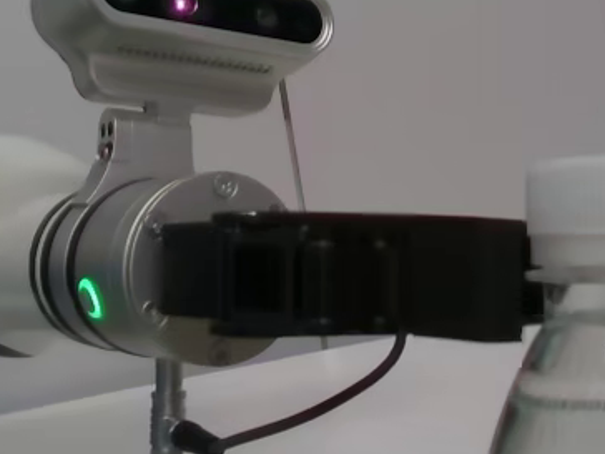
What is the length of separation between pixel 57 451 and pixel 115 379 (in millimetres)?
98

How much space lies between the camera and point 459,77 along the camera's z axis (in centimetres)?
70.1

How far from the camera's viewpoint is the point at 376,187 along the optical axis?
71.7 centimetres

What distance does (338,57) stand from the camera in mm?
686

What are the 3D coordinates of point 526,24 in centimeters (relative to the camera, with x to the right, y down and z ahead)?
(15.7, -14.3, 69.6)

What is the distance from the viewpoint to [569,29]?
70.0 cm

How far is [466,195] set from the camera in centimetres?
72.7

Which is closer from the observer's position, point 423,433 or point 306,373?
point 423,433

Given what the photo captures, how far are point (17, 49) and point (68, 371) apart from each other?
0.23 meters

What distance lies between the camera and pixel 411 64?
69.4cm

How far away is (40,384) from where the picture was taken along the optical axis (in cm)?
73.0

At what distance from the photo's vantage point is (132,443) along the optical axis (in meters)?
0.64

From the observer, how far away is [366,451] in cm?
58.1

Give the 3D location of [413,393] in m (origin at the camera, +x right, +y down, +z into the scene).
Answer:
(0.070, 0.106, 0.641)

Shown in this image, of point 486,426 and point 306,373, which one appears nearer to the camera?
point 486,426

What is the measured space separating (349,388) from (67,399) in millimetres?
209

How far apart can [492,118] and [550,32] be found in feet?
0.24

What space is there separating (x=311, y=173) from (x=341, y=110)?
0.163 ft

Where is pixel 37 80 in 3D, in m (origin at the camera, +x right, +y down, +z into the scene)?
(-0.172, -0.096, 0.668)

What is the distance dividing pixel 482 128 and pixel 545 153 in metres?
0.05
